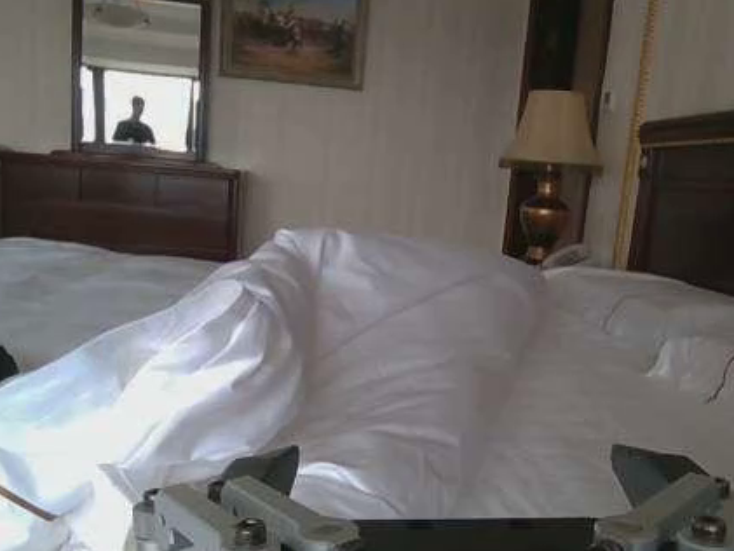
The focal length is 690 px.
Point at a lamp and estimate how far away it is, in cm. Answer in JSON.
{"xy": [553, 136], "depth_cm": 276.3}
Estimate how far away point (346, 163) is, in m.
4.04
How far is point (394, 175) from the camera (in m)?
4.10
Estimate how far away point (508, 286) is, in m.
1.27
